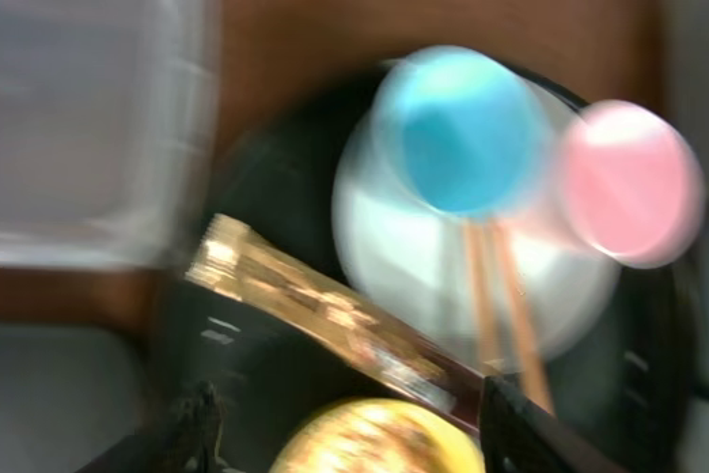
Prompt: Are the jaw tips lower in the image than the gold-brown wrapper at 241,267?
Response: Yes

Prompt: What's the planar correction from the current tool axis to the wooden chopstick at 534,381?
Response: Right by 4.5 inches, down by 5.0 inches

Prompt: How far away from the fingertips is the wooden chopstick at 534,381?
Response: About 8.7 inches

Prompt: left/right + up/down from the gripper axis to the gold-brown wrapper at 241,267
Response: Left by 2.6 inches, down by 2.1 inches

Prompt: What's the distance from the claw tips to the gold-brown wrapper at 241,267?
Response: About 7.0 inches

